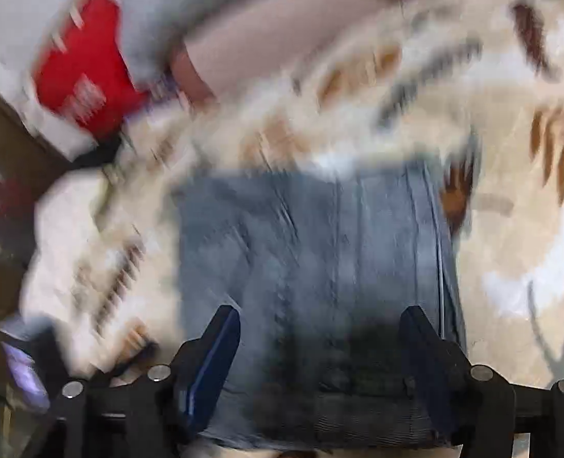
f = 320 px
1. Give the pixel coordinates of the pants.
[316, 255]
